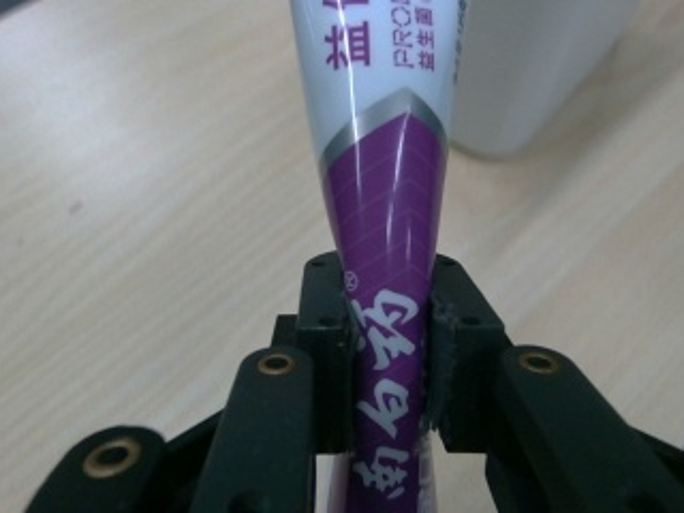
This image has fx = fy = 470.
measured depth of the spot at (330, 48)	8 centimeters
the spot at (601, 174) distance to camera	23 centimeters
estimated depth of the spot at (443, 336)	8 centimeters
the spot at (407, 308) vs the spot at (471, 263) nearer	the spot at (407, 308)
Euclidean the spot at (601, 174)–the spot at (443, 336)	20 centimeters
